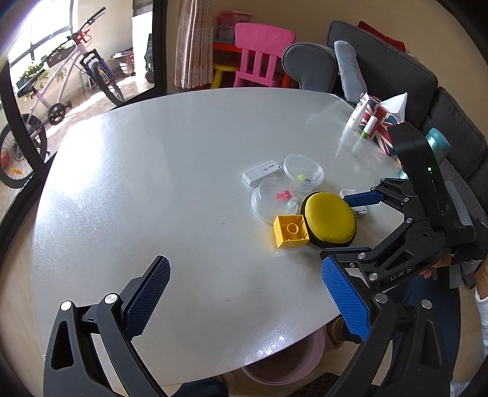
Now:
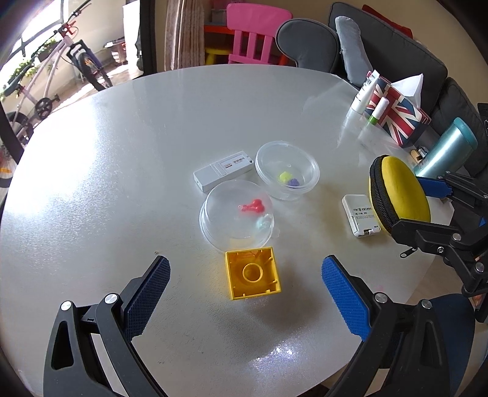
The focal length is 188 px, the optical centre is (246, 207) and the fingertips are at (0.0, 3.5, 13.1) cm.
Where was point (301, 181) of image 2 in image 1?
[312, 180]
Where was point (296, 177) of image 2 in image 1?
[308, 177]
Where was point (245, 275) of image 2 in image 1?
[288, 229]
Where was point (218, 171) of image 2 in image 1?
[259, 172]
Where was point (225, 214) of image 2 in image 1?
[267, 199]
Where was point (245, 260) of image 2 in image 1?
[288, 221]
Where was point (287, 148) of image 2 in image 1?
[302, 158]
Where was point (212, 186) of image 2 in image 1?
[258, 181]
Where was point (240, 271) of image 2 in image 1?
[285, 227]
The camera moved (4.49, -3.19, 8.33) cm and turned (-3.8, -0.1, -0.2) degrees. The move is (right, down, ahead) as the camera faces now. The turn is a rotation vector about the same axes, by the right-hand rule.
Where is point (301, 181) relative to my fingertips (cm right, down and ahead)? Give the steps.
Same point in image 1: (312, 180)
Lens distortion: too large to triangulate
Depth by eye ≈ 17.6 cm
Right of the camera ≈ 5.3 cm
Down from the camera ≈ -2.5 cm
From the fingertips = (right, down, depth) - fingertips = (5.3, -2.5, 17.6) - (0.0, 3.5, 13.1) = (5.3, -6.0, 4.5) cm
Is that point where the fingertips would close? no
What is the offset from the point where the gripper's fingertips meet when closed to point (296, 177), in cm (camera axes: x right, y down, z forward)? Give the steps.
Same point in image 1: (308, 177)
Lens distortion: too large to triangulate
Depth by eye ≈ 17.9 cm
Right of the camera ≈ 4.9 cm
Down from the camera ≈ -3.0 cm
From the fingertips = (right, down, depth) - fingertips = (4.9, -3.0, 17.9) - (0.0, 3.5, 13.1) = (4.9, -6.5, 4.8) cm
Is that point where the fingertips would close? no
